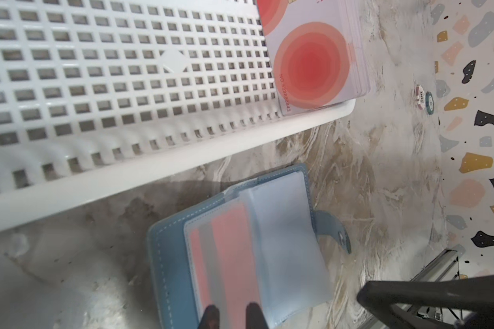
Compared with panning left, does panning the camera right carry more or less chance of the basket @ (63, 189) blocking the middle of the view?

less

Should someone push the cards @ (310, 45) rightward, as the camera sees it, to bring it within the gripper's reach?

no

